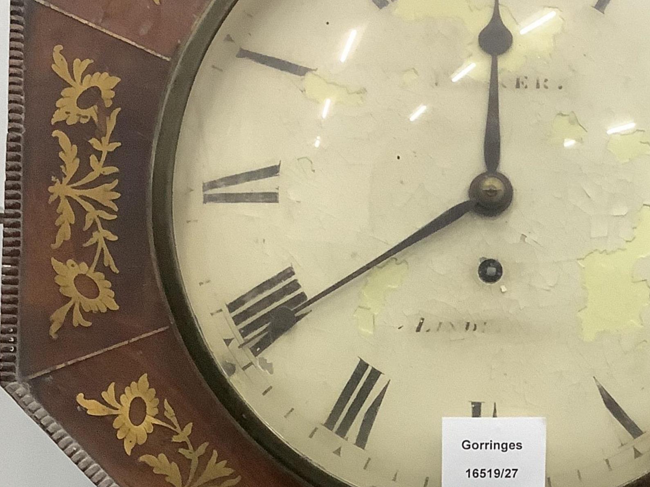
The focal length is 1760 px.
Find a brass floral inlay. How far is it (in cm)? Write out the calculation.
Pixel: (85, 189)
Endpoints: (85, 58), (85, 326)
Span in pixels = 326 - 58 = 268 px
Real span ≈ 12.9 cm
Distance = focal length * real span / span in pixels = 1760 * 12.9 / 268 = 84.7 cm
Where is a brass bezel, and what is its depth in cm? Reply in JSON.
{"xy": [180, 100], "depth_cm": 84.5}
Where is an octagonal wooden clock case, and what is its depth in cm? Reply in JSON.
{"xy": [515, 273], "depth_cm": 85.5}
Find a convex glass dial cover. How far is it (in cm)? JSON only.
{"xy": [488, 192], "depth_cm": 84.8}
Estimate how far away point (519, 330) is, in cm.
85.3
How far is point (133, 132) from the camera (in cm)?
84.9
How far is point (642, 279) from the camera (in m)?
0.856
